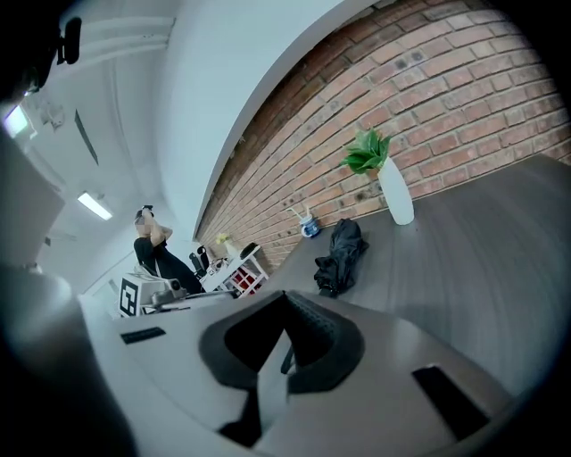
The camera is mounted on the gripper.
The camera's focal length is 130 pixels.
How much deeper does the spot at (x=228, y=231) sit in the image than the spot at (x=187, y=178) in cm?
~35.1 cm

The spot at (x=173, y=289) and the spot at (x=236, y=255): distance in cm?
~123.5 cm

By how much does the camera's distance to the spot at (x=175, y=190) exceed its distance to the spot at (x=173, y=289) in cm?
~160.5 cm

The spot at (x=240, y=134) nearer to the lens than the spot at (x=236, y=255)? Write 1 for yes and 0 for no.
1

